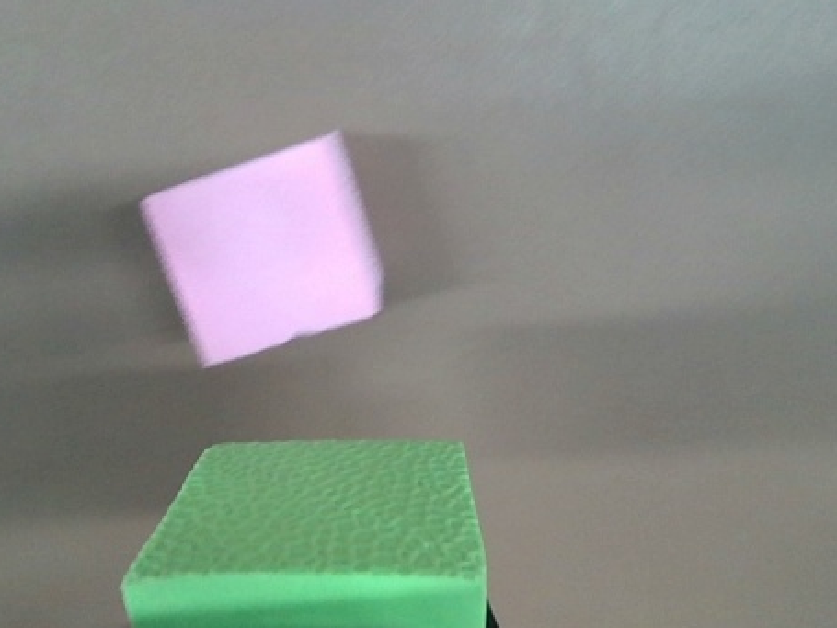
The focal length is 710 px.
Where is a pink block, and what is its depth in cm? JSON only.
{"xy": [265, 271], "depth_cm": 23.1}
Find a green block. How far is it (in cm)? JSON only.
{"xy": [309, 604], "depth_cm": 11.3}
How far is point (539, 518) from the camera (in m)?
0.327
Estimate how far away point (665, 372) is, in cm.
30.4
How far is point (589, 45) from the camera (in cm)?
26.4
